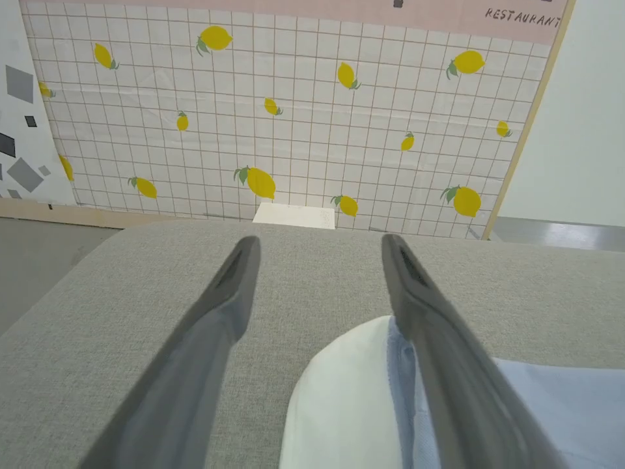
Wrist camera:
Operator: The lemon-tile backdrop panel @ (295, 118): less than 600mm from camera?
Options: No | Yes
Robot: No
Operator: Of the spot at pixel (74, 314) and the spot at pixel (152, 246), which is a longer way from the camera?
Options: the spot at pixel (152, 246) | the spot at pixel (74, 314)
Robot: the spot at pixel (152, 246)
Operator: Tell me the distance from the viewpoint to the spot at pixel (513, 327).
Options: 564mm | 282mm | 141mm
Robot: 282mm
